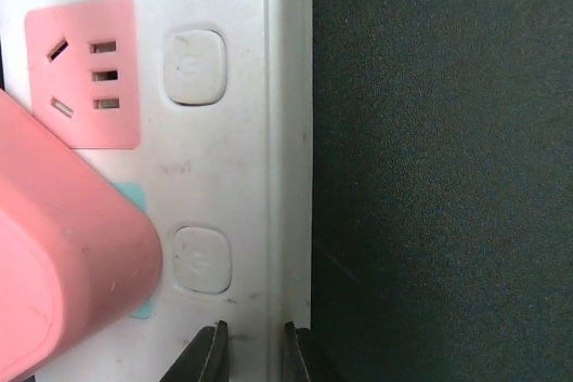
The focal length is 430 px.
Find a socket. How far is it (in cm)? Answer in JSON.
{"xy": [80, 43], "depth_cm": 9.5}
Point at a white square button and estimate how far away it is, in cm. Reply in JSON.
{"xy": [195, 53], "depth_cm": 8.4}
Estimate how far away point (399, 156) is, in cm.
10.2
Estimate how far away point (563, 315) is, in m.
0.09
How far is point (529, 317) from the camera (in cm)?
9.7
